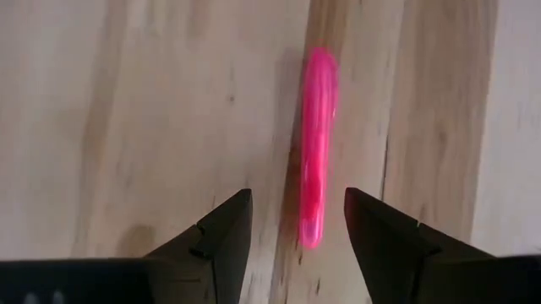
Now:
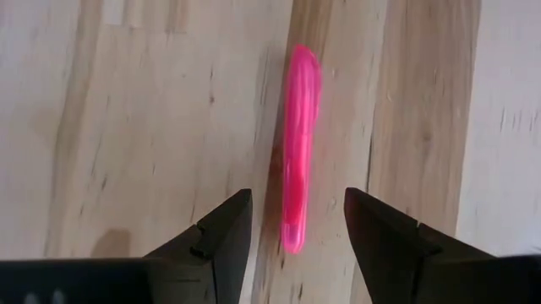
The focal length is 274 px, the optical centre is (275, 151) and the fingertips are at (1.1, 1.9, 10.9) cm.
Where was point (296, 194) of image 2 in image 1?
[313, 192]
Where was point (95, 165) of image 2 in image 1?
[120, 164]
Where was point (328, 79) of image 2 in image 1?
[345, 80]
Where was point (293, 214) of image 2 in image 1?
[311, 211]
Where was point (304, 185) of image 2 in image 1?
[321, 183]
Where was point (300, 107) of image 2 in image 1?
[318, 109]
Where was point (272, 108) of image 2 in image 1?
[290, 108]
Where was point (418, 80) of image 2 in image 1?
[434, 81]
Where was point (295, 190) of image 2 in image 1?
[312, 188]
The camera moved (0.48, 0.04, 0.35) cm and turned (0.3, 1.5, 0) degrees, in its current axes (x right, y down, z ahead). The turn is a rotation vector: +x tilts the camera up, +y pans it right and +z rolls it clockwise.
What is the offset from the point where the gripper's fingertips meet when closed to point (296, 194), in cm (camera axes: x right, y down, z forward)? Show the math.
Match in image 1: (313, 192)
Lens distortion: small
Without the rotation = (313, 192) rotated by (-0.3, -1.5, 0) degrees = (306, 193)
Disparity in x = 306 - 296 = 10 px
Pixels from centre = 306 - 275 = 31 px
Depth = (focal length * move right - pixels from centre * move ahead) / disparity = (274 * 0.48 - 31 * 0.35) / 10 = (131.52 - 10.85) / 10 = 120.67 / 10 = 12.1 cm
Right of the camera = (x - centre x) * depth / focal length = (296 - 275) * 12.1 / 274 = 0.9 cm
Down from the camera = (y - centre y) * depth / focal length = (194 - 151) * 12.1 / 274 = 1.9 cm
From the fingertips = (right, down, depth) - fingertips = (0.9, 1.9, 12.1) - (1.1, 1.9, 10.9) = (-0.2, 0.0, 1.2) cm
Would closing now pinch that exact spot? maybe
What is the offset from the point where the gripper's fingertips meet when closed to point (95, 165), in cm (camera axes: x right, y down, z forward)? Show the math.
Match in image 1: (120, 164)
Lens distortion: small
Without the rotation = (120, 164) rotated by (-0.3, -1.5, 0) degrees = (110, 166)
Disparity in x = 110 - 95 = 15 px
Pixels from centre = 110 - 275 = -165 px
Depth = (focal length * move right - pixels from centre * move ahead) / disparity = (274 * 0.48 - (-165) * 0.35) / 15 = (131.52 - (-57.75)) / 15 = 189.27 / 15 = 12.6 cm
Right of the camera = (x - centre x) * depth / focal length = (95 - 275) * 12.6 / 274 = -8.3 cm
Down from the camera = (y - centre y) * depth / focal length = (165 - 151) * 12.6 / 274 = 0.6 cm
From the fingertips = (right, down, depth) - fingertips = (-8.3, 0.6, 12.6) - (1.1, 1.9, 10.9) = (-9.4, -1.3, 1.7) cm
Would closing now pinch that exact spot? no
